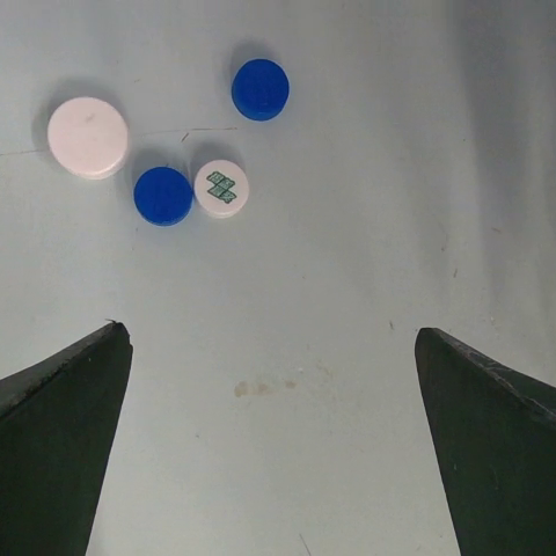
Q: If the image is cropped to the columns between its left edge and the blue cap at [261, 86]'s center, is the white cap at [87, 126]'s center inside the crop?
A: yes
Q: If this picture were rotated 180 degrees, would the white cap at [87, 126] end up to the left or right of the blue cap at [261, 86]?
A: right
